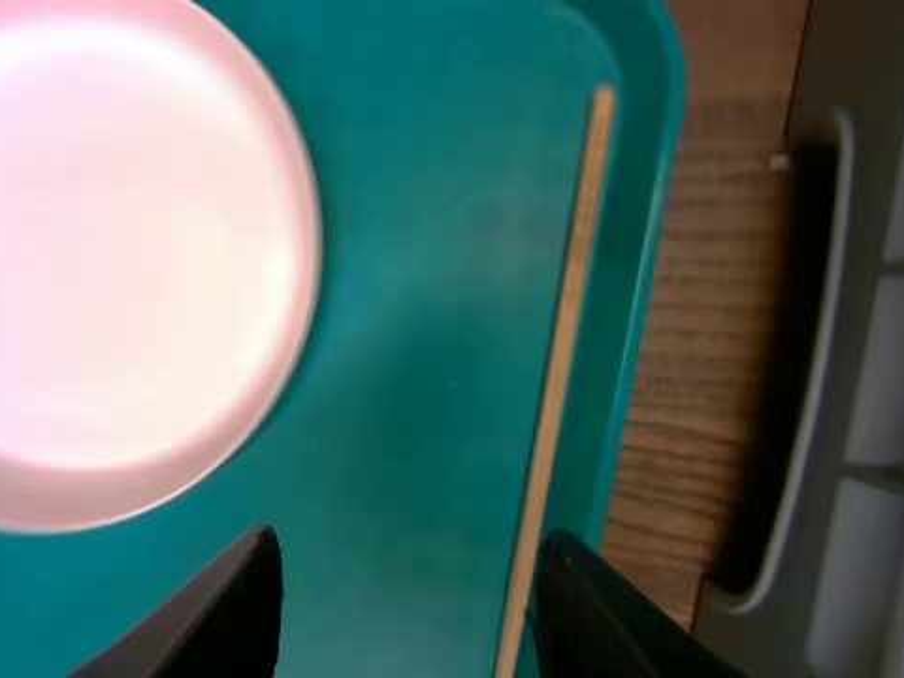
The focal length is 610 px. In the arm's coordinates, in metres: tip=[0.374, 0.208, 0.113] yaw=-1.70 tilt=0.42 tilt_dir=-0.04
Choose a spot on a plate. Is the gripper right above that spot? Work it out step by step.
Plate: pixel (66, 213)
Going straight down, the gripper lands at: (421, 433)
Gap right in the image ≈ -0.124 m
Gap up in the image ≈ 0.076 m
Image right, in the arm's axes = (cos(yaw), sin(yaw)) = (cos(-1.70), sin(-1.70)) = (-0.129, -0.992)
Image up, in the arm's axes = (-sin(yaw), cos(yaw)) = (0.992, -0.129)
Move = gap right * image right + gap up * image up = -0.124 * (-0.129, -0.992) + 0.076 * (0.992, -0.129) = (0.091, 0.113) m
Goal = tip + move = (0.374, 0.208) + (0.091, 0.113) = (0.465, 0.321) m
Length of the move = sqrt(0.091^2 + 0.113^2) = 0.145 m
Lined up (within 0.02 m)? 0.145 >= 0.02, so no
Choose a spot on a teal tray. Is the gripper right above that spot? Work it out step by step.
Teal tray: pixel (435, 85)
Going straight down, the gripper lands at: (421, 433)
Gap right in the image ≈ 0.005 m
Gap up in the image ≈ 0.120 m
Image right, in the arm's axes = (cos(yaw), sin(yaw)) = (cos(-1.70), sin(-1.70)) = (-0.129, -0.992)
Image up, in the arm's axes = (-sin(yaw), cos(yaw)) = (0.992, -0.129)
Move = gap right * image right + gap up * image up = 0.005 * (-0.129, -0.992) + 0.120 * (0.992, -0.129) = (0.118, -0.020) m
Goal = tip + move = (0.374, 0.208) + (0.118, -0.020) = (0.492, 0.188) m
Length of the move = sqrt(0.118^2 + (-0.020)^2) = 0.120 m
Lined up (within 0.02 m)? 0.120 >= 0.02, so no
